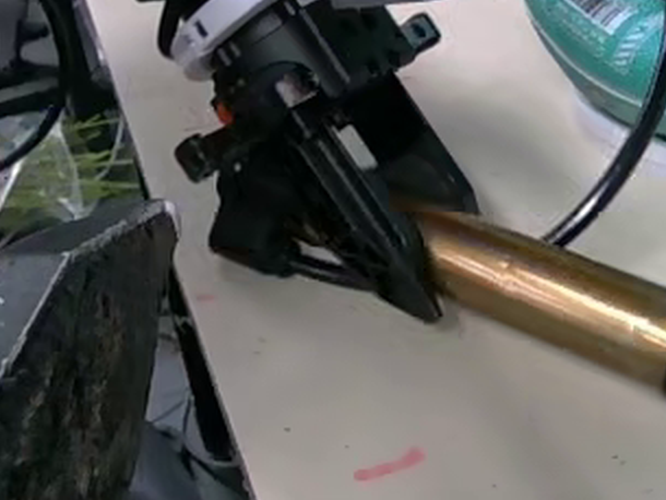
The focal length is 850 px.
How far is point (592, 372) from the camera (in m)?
0.263
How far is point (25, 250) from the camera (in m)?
0.076
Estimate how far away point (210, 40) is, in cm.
25.5
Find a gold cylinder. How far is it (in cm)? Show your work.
Location: (536, 287)
Endpoints: (523, 331), (556, 248)
Size in the image = √((556 − 523)² + (331 − 248)²) = 89 px
Physical size ≈ 2.8 cm
Distance = focal length × physical size / size in the image = 850 × 2.8 / 89 = 26.7 cm
